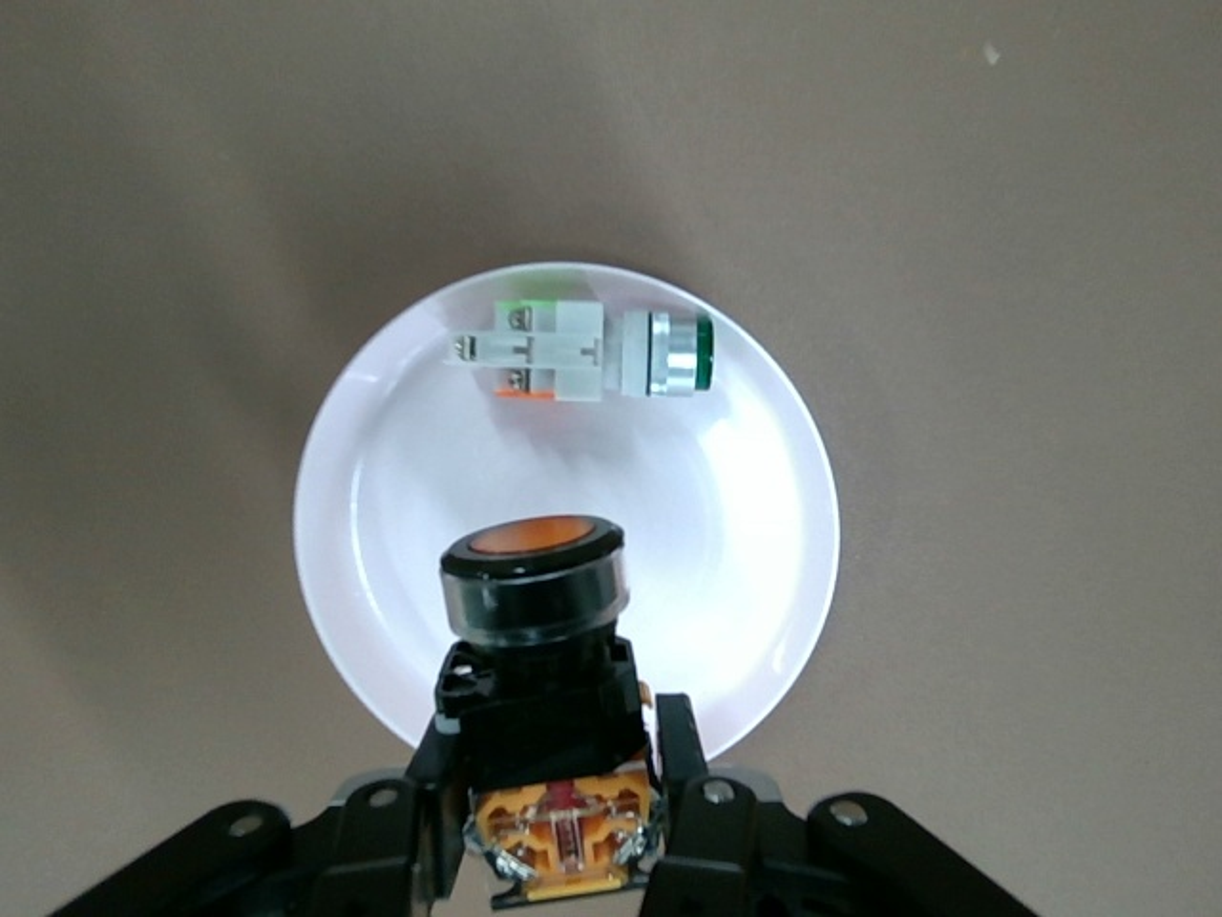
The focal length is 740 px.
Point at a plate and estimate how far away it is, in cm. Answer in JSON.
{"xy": [715, 478], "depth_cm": 26.0}
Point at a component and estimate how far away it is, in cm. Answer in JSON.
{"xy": [548, 348], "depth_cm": 22.3}
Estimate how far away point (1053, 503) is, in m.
0.259
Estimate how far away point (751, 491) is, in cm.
25.8
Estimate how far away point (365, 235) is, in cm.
25.6
